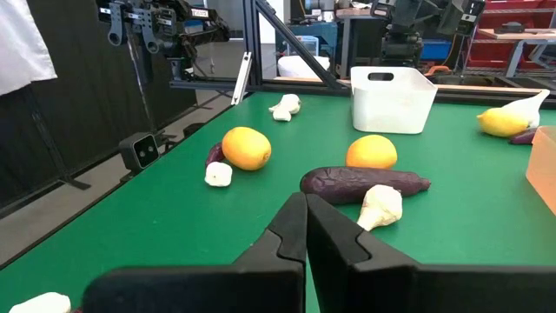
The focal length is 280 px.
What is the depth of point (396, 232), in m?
0.289
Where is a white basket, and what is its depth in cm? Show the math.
Pixel: (393, 103)
Endpoints: (353, 100), (433, 100)
Span in the image = 433 − 353 = 80 px
True span ≈ 13.0 cm
Distance from the camera = focal length × true span / span in the image = 280 × 13.0 / 80 = 45.5 cm
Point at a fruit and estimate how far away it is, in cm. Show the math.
Pixel: (246, 144)
Endpoints: (223, 137), (268, 159)
Span in the image = √((268 − 223)² + (159 − 137)²) = 50 px
True span ≈ 7.0 cm
Distance from the camera = focal length × true span / span in the image = 280 × 7.0 / 50 = 39.2 cm
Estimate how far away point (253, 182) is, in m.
0.379
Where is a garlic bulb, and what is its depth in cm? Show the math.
Pixel: (380, 209)
Endpoints: (377, 225), (389, 186)
Span in the image = √((389 − 377)² + (225 − 186)²) = 41 px
True span ≈ 4.4 cm
Distance from the camera = focal length × true span / span in the image = 280 × 4.4 / 41 = 30.0 cm
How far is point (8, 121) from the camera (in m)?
1.617
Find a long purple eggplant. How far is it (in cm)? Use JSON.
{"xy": [342, 183], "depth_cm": 31.7}
